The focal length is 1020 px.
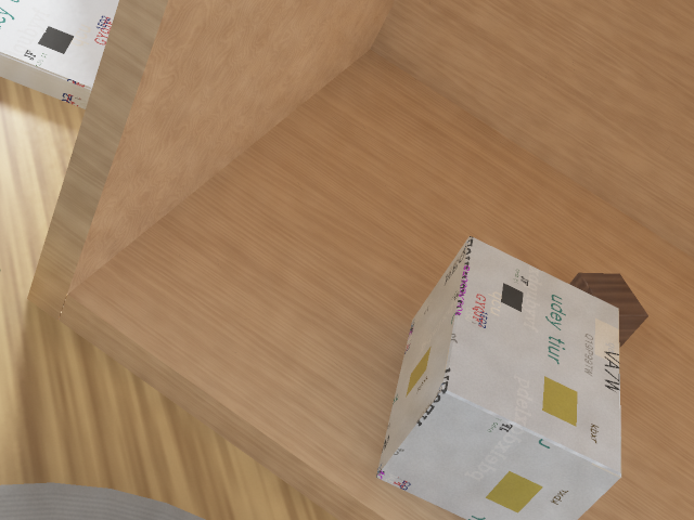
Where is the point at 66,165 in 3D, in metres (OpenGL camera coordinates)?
(-0.132, 0.045, -0.477)

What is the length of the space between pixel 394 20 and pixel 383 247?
0.188 metres

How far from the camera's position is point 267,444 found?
39.5cm

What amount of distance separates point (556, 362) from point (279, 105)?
0.206 meters

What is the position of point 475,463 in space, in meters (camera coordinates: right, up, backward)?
(0.048, -0.076, -0.383)

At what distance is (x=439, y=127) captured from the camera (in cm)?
61.2

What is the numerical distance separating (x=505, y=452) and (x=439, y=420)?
27 millimetres

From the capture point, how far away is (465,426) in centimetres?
37.3

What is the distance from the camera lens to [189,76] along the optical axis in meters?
0.374

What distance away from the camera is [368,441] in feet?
1.351

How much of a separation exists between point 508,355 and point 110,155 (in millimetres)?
166

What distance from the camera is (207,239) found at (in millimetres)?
457

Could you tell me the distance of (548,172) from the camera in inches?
24.68

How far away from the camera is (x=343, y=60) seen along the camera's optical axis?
0.594 meters

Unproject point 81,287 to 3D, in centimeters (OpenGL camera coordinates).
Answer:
(-10.6, -1.1, -40.6)

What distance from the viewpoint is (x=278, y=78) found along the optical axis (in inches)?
19.25
